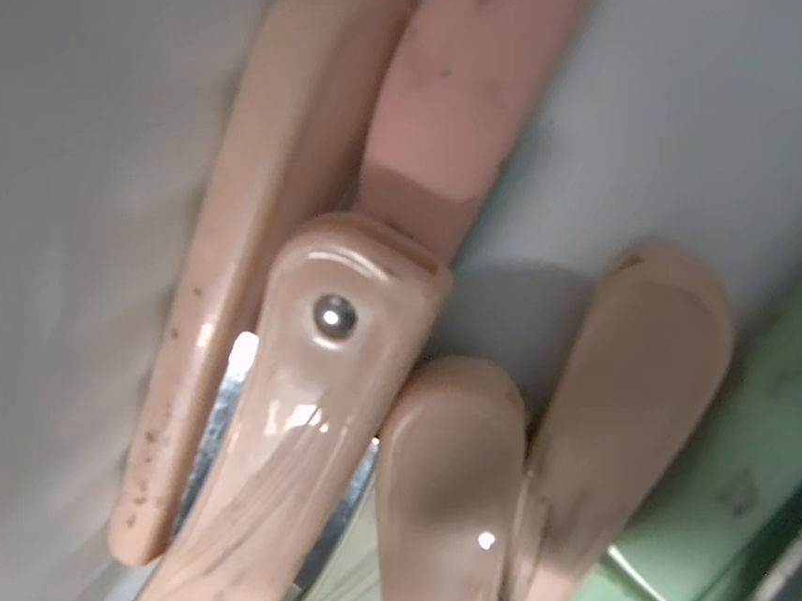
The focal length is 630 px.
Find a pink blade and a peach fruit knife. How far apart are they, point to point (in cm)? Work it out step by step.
Pink blade: pixel (499, 20), depth ≈ 7.4 cm
Peach fruit knife: pixel (445, 581), depth ≈ 9.8 cm
Gap in the image plane ≈ 7.1 cm
Depth gap = 9.8 - 7.4 = 2.4 cm
Straight-line distance = sqrt(gap in the image plane^2 + depth gap^2) = sqrt(7.1^2 + 2.4^2) = 7.5 cm
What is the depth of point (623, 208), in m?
0.095
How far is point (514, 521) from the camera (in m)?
0.100
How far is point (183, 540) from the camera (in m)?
0.096
